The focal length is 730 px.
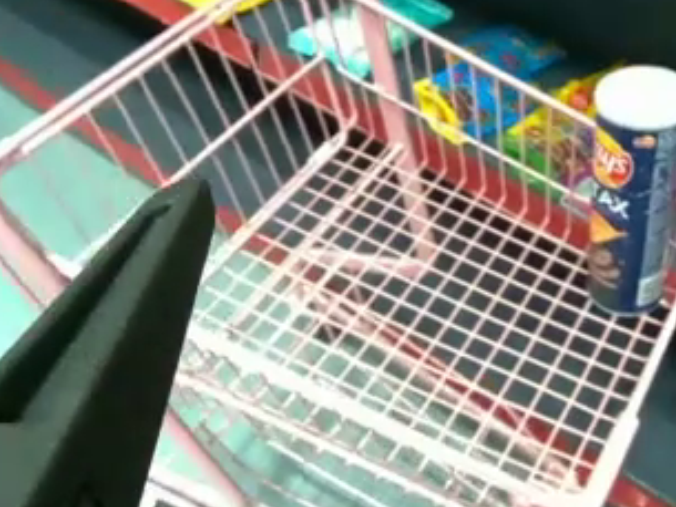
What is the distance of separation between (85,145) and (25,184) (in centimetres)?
14.9

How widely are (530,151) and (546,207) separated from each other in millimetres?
69

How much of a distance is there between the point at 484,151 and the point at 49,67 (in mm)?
1266

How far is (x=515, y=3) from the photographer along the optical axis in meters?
0.99

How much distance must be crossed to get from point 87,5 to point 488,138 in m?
1.36

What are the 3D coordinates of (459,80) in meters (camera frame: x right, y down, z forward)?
(0.155, -0.215, 0.885)

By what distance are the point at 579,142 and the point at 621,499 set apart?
527 millimetres

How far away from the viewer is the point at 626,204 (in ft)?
1.65

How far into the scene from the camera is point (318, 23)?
958mm

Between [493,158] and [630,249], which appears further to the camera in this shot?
[493,158]

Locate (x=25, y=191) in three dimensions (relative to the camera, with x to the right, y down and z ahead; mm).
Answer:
(-661, -135, 1675)

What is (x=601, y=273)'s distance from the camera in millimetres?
559

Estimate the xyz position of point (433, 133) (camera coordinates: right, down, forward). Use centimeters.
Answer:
(11.9, -14.5, 86.8)

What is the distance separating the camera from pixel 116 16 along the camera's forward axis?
1.83 metres

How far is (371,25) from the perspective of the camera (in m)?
0.69

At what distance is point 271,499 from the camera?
44.08 inches

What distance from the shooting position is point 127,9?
1.83 m

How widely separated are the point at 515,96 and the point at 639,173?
0.43 m

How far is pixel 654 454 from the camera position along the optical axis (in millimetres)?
1006
